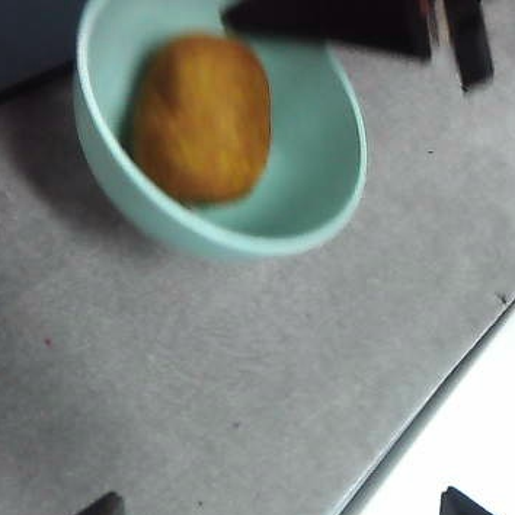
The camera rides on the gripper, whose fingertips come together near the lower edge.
The gripper needs to line up with the bowl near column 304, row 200; what side-to-side move does that take? In mm, please. Roughly is fine. Right by 8 mm.
Tell me how to nudge the arm so it's aiming right at the brown oval fruit. In mm, please. Roughly is fine. Left by 36 mm; up by 60 mm.
How deep is the bowl relative to the fingertips, in the gripper's pointing direction? In mm, please. Roughly is fine. 210 mm.
vertical offset of the bowl from the tool axis in the gripper's own frame? In mm, please. Roughly is fine. Up by 28 mm.
Along the tool's pointing axis, how far past the tip is the brown oval fruit? In mm, please. Roughly is fine. 185 mm.
